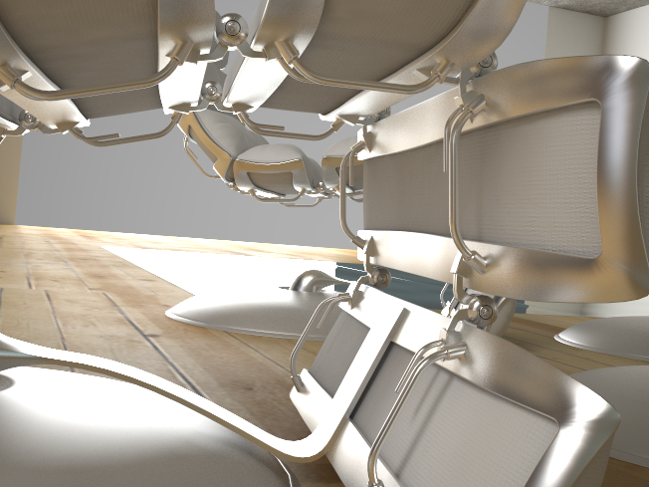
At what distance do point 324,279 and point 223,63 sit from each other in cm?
61

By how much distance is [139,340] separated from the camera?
4.54 feet

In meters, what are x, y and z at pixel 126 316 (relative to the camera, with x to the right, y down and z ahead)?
(-0.37, 0.14, 1.67)

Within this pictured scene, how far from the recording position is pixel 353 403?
2.22 ft

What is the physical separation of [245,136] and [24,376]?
0.99 metres

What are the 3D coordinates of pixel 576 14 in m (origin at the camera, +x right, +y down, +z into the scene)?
(2.44, -2.21, 8.36)

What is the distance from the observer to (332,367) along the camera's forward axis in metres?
0.82

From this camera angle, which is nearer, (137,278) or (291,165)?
(291,165)

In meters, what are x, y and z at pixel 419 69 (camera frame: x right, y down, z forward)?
(0.06, -0.11, 0.55)

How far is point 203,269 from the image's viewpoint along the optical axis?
128 inches

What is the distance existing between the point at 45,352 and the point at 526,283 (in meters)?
0.37

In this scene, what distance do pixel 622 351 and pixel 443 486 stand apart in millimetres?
1283

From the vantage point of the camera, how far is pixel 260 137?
190 cm

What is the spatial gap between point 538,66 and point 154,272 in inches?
99.1

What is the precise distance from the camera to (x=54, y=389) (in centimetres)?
67

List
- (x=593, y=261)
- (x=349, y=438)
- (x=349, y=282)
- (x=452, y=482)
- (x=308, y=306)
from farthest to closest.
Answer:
(x=349, y=282)
(x=308, y=306)
(x=349, y=438)
(x=452, y=482)
(x=593, y=261)

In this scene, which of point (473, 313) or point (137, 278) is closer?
point (473, 313)

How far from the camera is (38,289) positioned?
2042 mm

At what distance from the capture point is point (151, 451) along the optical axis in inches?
22.9

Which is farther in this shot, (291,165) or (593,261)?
(291,165)

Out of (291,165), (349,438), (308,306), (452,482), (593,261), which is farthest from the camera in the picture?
(308,306)

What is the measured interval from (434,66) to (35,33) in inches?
9.2

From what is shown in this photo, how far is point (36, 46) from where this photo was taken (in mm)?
477
